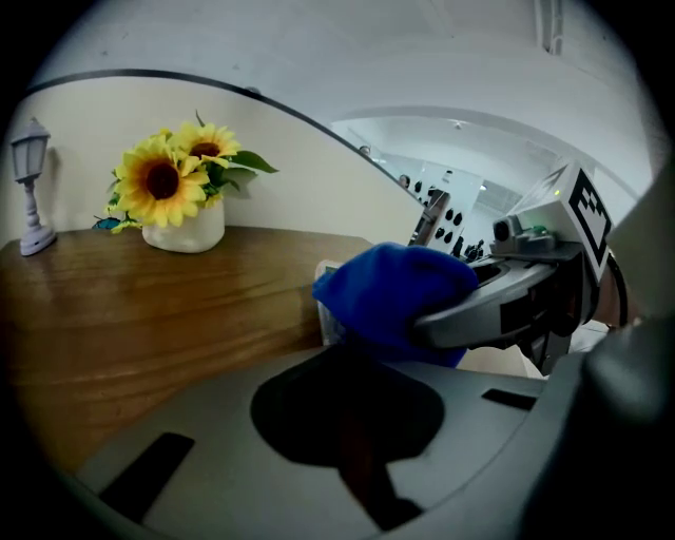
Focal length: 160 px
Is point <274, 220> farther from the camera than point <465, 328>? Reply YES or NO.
YES

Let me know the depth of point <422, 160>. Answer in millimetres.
2847

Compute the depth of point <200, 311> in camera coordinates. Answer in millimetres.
117

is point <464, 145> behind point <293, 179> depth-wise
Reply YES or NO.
YES

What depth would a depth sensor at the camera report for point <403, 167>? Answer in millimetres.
3168

